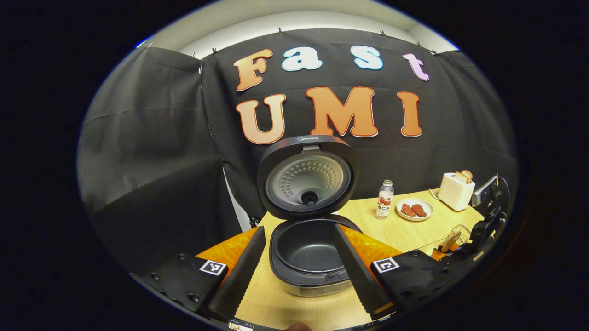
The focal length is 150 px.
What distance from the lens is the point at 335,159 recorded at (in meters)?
0.288

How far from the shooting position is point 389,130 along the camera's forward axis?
24.50 inches

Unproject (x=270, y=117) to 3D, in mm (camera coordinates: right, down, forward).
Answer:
(-129, -310, 760)

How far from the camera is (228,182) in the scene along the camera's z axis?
3.270 ft

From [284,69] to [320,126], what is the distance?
43.0 centimetres

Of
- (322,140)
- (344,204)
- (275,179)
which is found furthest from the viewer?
(344,204)

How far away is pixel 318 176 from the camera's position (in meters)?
0.330

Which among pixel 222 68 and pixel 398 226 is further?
pixel 222 68

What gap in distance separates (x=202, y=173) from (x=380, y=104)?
1.089m

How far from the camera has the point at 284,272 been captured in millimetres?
217

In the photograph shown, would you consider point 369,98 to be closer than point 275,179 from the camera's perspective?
No

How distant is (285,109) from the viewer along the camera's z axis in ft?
2.332

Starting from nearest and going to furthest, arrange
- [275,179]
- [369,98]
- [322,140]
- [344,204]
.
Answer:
[322,140], [275,179], [344,204], [369,98]

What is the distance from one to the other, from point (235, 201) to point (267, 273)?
0.804m

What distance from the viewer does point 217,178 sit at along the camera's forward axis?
0.901 metres

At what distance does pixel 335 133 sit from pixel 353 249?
677 mm

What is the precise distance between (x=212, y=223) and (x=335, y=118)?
1.015 m

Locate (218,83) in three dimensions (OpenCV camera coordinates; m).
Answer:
(-0.535, -0.677, 0.782)

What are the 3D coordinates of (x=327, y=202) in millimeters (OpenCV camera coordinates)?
(90, 108, 383)

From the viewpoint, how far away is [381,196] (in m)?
0.508

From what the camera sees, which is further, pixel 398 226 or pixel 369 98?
pixel 369 98

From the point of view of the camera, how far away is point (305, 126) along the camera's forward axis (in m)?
0.719

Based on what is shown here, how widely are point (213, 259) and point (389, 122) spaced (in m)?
0.834
